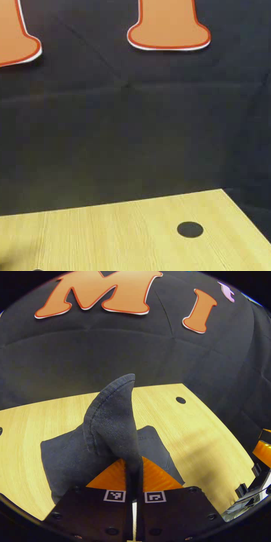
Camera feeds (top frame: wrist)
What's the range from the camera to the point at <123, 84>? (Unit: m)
0.518 m
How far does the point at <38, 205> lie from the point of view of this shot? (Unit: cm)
58.9 cm
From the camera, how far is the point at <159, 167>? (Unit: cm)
60.1 cm
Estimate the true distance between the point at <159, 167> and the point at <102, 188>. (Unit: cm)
13.5 cm
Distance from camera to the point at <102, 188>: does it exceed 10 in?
Yes
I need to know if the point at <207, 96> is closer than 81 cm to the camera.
Yes
